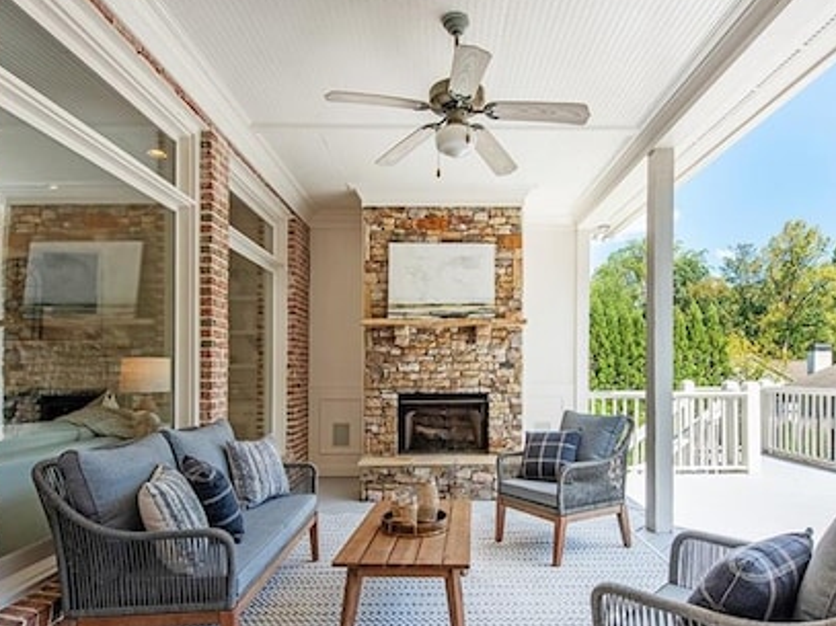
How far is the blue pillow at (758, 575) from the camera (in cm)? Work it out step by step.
Opposite edges: (688, 602), (811, 533)
Real size ≈ 35.5 cm
Apparent size = √((811 - 688)² + (602 - 533)²) = 141 px
Focal length ≈ 570 px
Depth = focal length × real size / apparent size = 570 × 35.5 / 141 = 143.5 cm
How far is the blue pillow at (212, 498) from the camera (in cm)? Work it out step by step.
Opposite edges: (193, 457), (238, 542)
Real size ≈ 44.0 cm
Apparent size = √((238 - 193)² + (542 - 457)²) = 96 px
Depth = focal length × real size / apparent size = 570 × 44.0 / 96 = 261.2 cm
